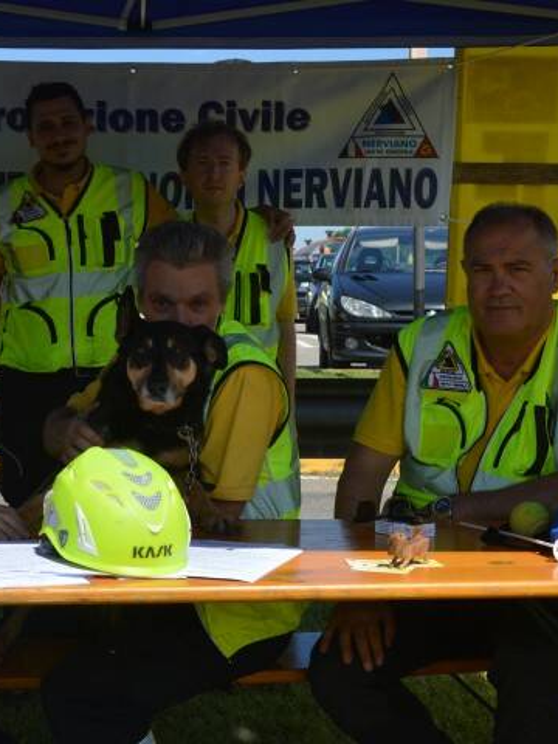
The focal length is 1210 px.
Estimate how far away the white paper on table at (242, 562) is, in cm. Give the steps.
Edges: (189, 547), (298, 555)
Physical size ≈ 21.9 cm
Apparent size = √((298 - 189)² + (555 - 547)²) = 109 px
Depth = focal length × physical size / apparent size = 1210 × 21.9 / 109 = 243.1 cm
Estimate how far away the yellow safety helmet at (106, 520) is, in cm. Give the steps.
Edges: (41, 523), (191, 523)
Physical size ≈ 28.0 cm
Apparent size = 191 - 41 = 150 px
Depth = focal length × physical size / apparent size = 1210 × 28.0 / 150 = 225.9 cm
